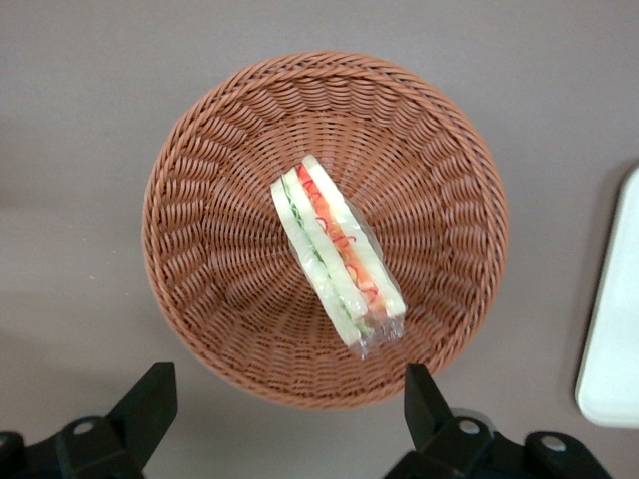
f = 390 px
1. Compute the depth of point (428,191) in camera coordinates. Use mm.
340mm
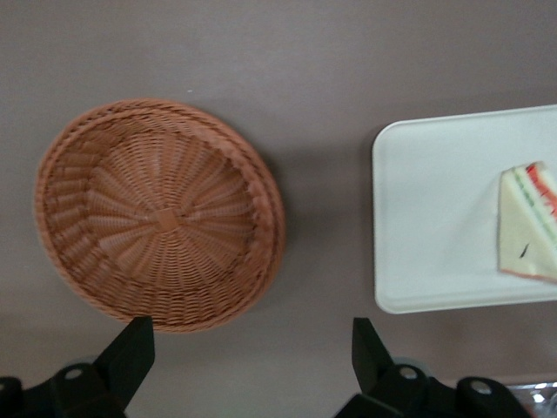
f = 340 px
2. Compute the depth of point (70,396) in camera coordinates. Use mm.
93mm
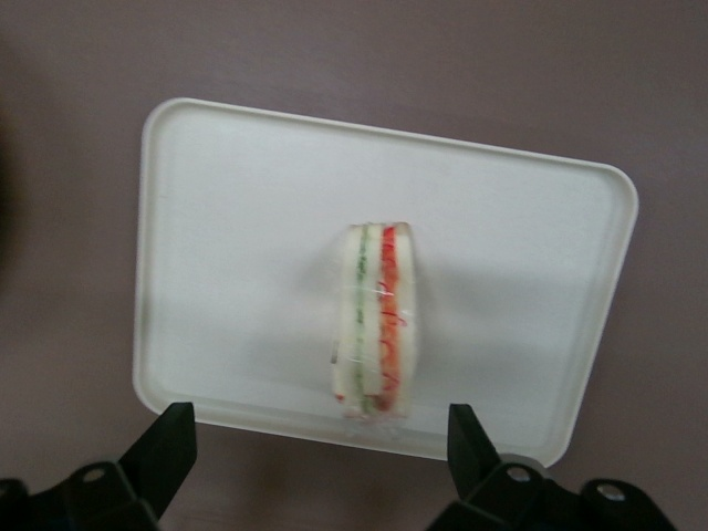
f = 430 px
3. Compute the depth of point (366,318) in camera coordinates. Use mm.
291mm
